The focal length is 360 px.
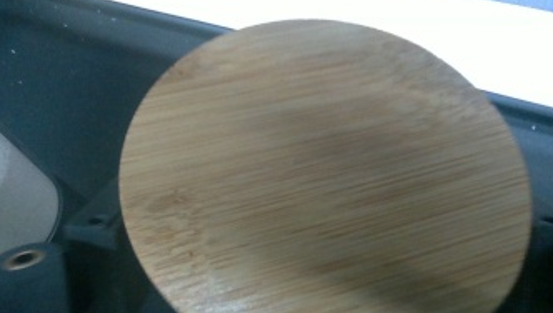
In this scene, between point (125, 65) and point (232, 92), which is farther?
point (125, 65)

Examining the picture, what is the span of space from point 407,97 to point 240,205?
33 millimetres

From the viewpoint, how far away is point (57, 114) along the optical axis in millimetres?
176

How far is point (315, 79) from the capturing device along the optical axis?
0.205ft

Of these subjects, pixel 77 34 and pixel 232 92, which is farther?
pixel 77 34

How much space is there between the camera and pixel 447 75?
2.46 inches

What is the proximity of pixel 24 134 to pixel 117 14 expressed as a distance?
9.1 cm

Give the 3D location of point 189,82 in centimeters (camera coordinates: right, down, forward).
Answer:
(-1.5, -1.3, 6.2)

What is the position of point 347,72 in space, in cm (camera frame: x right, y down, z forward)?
(1.2, -1.5, 6.3)

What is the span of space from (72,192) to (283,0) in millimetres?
180

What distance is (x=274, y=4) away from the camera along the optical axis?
0.245 m

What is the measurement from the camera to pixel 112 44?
0.665ft

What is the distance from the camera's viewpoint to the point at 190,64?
65mm

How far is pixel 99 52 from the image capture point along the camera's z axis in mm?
199

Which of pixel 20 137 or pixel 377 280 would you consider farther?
pixel 20 137

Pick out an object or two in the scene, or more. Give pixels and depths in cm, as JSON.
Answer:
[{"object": "bamboo-lidded jar", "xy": [325, 182], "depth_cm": 5.3}]

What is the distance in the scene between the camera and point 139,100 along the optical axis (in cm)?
18.1

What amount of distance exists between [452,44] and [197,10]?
0.166 m
